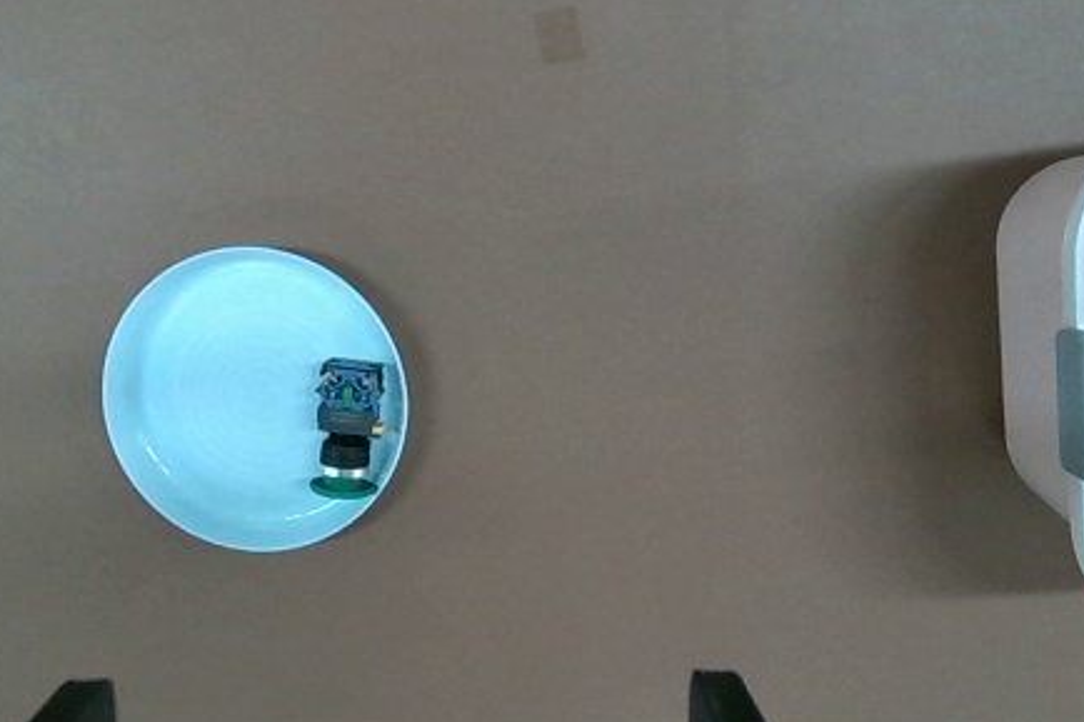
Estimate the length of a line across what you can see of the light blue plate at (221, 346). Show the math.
Physical span ≈ 18.3 cm
Edges: (254, 248), (254, 550)
Apparent span = 550 - 248 = 302 px
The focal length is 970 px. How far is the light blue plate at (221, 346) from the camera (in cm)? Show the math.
Depth = focal length · physical span / apparent span = 970 · 18.3 / 302 = 58.8 cm
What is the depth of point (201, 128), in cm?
56.7
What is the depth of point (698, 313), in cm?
55.9
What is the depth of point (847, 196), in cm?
54.2
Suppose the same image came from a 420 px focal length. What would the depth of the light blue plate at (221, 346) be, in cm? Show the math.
Depth = focal length · physical span / apparent span = 420 · 18.3 / 302 = 25.5 cm
